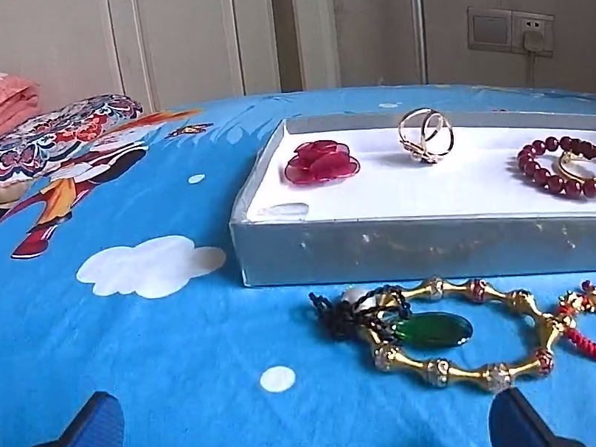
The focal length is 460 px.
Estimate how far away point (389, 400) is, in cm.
14.6
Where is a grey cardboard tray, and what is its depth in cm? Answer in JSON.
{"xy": [457, 245], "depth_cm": 18.6}
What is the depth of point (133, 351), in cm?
17.9
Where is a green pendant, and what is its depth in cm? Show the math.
Pixel: (433, 329)
Endpoints: (393, 330), (472, 330)
Span in pixels = 472 - 393 = 79 px
True span ≈ 3.0 cm
Depth = focal length * true span / span in pixels = 460 * 3.0 / 79 = 17.5 cm
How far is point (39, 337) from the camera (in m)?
0.19
